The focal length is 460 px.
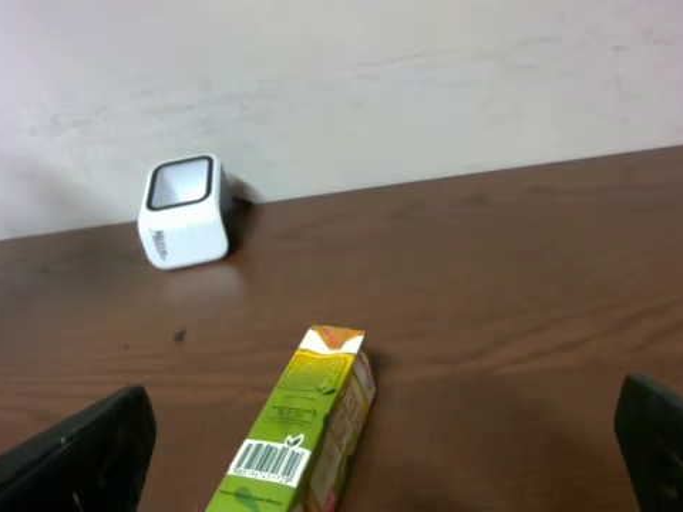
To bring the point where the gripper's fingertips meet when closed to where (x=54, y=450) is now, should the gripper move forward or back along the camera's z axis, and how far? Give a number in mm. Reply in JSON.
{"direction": "back", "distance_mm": 22}

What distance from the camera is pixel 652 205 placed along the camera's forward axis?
45.0 cm

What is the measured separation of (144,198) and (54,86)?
0.200 metres

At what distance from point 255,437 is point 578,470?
17.4 cm

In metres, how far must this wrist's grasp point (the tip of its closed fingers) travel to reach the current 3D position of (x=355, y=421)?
0.192

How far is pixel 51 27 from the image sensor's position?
54.7 centimetres

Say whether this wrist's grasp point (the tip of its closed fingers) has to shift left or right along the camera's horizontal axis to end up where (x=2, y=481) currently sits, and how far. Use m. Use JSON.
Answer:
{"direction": "left", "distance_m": 0.052}

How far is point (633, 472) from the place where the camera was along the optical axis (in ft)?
0.279

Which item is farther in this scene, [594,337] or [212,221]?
[212,221]

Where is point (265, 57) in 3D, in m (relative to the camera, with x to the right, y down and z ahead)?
(-0.088, -0.232, 0.545)

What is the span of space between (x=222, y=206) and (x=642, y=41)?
1.690 ft

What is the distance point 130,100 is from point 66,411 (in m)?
0.383

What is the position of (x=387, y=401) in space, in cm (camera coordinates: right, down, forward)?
(3.2, 9.8, 30.9)

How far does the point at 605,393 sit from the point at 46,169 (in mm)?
696

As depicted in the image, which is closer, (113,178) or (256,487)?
(256,487)

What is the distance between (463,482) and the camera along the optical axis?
0.250 meters

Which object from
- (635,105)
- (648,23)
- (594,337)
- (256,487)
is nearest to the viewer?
(256,487)

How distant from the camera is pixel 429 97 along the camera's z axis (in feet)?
1.813

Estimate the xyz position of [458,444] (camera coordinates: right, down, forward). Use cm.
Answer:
(7.0, 11.2, 27.1)

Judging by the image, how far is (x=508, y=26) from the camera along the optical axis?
50.5 centimetres

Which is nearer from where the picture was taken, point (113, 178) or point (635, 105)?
point (635, 105)

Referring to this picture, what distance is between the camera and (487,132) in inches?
22.37

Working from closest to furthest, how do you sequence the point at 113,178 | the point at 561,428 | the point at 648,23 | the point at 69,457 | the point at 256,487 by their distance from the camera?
the point at 69,457, the point at 256,487, the point at 561,428, the point at 648,23, the point at 113,178

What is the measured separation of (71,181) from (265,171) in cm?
26.5

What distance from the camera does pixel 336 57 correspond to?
21.17 inches

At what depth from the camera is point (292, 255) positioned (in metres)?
0.504

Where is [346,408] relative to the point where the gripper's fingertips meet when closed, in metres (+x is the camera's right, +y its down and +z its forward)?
(-0.004, 0.052, 0.167)
